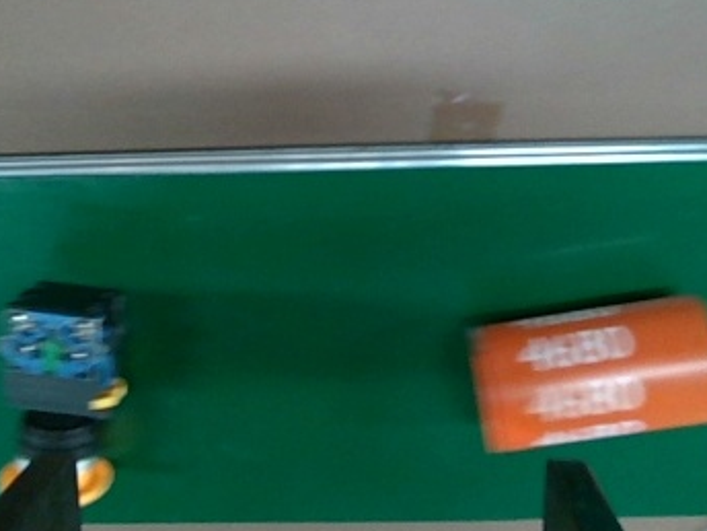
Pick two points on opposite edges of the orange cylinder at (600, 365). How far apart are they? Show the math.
Actual size ≈ 4.4 cm
Edge pixels: (592, 309), (611, 435)
Size in pixels = √((611 - 592)² + (435 - 309)²) = 127 px
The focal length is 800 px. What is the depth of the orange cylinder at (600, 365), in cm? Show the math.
Depth = focal length × actual size / size in pixels = 800 × 4.4 / 127 = 27.7 cm
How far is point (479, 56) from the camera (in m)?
0.340
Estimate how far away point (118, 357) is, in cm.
29.8
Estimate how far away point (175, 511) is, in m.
0.322
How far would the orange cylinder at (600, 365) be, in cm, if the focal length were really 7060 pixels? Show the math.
Depth = focal length × actual size / size in pixels = 7060 × 4.4 / 127 = 244.6 cm
